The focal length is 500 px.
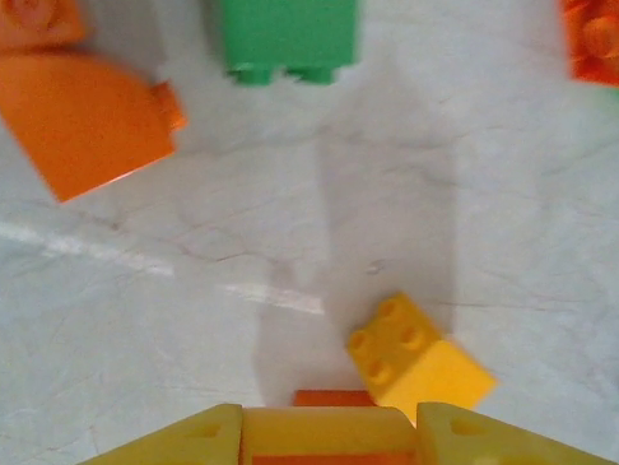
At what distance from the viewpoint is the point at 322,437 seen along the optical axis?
0.276 ft

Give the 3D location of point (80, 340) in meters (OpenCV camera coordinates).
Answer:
(-0.072, 0.034, 0.160)

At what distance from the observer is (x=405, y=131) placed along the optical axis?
16.4cm

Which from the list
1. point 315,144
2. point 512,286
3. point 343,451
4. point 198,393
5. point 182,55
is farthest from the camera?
point 512,286

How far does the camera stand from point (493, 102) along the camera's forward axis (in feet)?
0.554

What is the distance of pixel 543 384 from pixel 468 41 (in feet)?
0.555

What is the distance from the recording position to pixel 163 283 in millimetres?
160

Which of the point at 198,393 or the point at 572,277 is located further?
the point at 572,277

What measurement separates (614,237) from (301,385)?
14.9 centimetres

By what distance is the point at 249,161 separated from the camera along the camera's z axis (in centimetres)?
15.3

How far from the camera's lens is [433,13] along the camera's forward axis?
15.1 cm

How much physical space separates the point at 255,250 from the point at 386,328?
0.055 meters

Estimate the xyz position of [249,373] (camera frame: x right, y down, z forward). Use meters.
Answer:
(-0.022, 0.052, 0.184)

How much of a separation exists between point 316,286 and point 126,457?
112mm

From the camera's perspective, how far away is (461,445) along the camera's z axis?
0.071 meters

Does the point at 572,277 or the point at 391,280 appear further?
the point at 572,277

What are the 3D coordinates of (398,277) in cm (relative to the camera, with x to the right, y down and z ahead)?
(3.3, 1.7, 18.6)

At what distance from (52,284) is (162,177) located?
0.151 ft

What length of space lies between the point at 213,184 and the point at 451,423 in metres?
0.101

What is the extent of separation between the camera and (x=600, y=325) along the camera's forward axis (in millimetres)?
232

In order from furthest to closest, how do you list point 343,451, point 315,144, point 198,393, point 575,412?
1. point 575,412
2. point 198,393
3. point 315,144
4. point 343,451

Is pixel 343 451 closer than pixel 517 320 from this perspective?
Yes

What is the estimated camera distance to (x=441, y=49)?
156 mm
